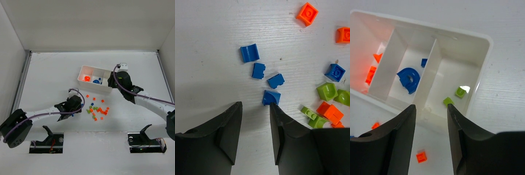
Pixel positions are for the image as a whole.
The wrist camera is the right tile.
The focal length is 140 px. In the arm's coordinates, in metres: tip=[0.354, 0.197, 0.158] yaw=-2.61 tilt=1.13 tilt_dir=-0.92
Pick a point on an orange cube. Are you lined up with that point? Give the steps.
Orange cube: pixel (422, 157)
Spot straight below the gripper: (451, 114)
Error right in the image ≈ -0.057 m
Error up in the image ≈ -0.079 m
Image right, in the arm's axes = (cos(yaw), sin(yaw)) = (cos(-2.61), sin(-2.61)) = (-0.862, -0.507)
Image up, in the arm's axes = (-sin(yaw), cos(yaw)) = (0.507, -0.862)
Move = error right × image right + error up × image up = -0.057 × (-0.862, -0.507) + (-0.079) × (0.507, -0.862) = (0.009, 0.097) m
Target = tip + move = (0.354, 0.197) + (0.009, 0.097) = (0.363, 0.294) m
Length of the move = √(0.009² + 0.097²) = 0.097 m
Lined up (within 0.02 m)? 0.097 ≥ 0.02, so no
